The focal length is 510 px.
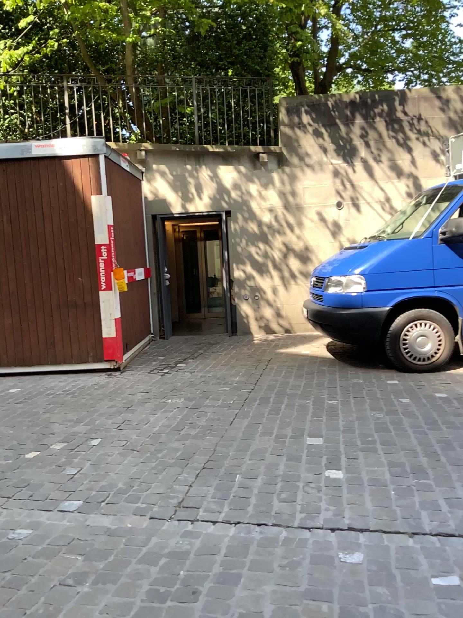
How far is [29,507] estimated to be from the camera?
8.40ft

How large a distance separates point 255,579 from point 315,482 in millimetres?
880

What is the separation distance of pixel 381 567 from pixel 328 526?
1.15 ft

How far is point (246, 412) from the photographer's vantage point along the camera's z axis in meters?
3.89

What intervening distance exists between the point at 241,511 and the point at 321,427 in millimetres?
1229

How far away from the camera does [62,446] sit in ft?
11.0

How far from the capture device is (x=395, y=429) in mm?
3361

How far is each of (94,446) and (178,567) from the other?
60.9 inches

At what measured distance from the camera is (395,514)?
91.3 inches

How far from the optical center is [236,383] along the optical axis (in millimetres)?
4723

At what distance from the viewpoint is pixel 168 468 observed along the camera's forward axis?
2.94 metres

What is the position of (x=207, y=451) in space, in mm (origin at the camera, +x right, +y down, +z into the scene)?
(-155, 891, 3164)

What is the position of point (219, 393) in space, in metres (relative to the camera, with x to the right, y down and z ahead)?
(-0.11, 0.75, 4.44)

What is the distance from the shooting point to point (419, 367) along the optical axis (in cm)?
492

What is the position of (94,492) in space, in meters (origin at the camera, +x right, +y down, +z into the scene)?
(-0.73, 0.97, 2.68)

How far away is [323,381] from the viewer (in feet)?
15.3

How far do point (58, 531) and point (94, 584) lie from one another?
52 cm
